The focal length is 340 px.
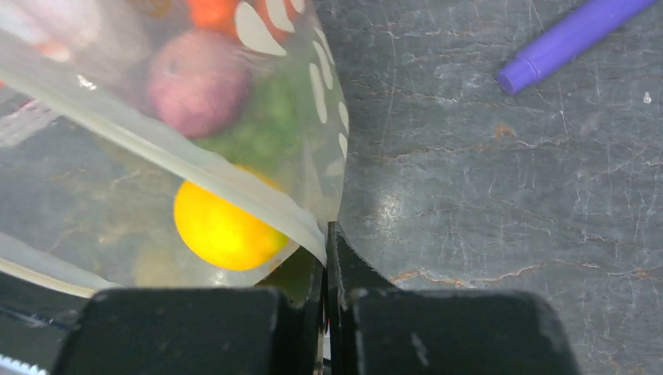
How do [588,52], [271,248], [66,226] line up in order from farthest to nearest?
[66,226] → [588,52] → [271,248]

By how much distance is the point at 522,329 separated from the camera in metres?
0.03

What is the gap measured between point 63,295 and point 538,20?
1.807 ft

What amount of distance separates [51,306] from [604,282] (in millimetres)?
564

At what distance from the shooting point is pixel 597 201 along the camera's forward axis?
306mm

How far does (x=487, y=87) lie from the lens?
1.011ft

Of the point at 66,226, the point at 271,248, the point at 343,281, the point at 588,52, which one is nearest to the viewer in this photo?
the point at 343,281

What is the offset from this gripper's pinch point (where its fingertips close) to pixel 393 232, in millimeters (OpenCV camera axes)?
(63, 26, 177)

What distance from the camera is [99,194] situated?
0.35 metres

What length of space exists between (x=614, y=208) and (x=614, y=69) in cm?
12.5

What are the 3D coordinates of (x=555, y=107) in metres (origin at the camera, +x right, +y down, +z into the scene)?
(0.205, -0.074, 0.304)

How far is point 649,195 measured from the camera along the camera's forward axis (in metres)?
0.30

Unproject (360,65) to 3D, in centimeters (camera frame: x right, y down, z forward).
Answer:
(2.9, -11.6, 31.8)

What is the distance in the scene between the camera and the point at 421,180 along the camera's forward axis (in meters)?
0.32

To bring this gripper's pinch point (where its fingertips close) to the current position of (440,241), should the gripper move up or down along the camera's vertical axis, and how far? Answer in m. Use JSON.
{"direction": "down", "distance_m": 0.034}

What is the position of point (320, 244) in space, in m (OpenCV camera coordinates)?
(-0.003, 0.018, 0.111)

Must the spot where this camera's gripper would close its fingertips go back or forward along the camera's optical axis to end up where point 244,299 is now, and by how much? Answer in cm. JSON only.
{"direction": "back", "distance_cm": 11.6}

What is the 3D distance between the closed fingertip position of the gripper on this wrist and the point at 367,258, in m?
0.19

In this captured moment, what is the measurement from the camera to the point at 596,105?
0.30 m

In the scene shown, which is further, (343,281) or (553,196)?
(553,196)

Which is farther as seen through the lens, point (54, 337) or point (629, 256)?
point (54, 337)

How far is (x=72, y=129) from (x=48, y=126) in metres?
0.03

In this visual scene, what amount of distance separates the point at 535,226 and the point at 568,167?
6.1 centimetres

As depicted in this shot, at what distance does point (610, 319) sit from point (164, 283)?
0.44m

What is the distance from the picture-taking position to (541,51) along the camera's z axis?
278 millimetres

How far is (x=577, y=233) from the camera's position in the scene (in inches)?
12.20

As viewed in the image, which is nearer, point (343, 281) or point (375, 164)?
point (343, 281)
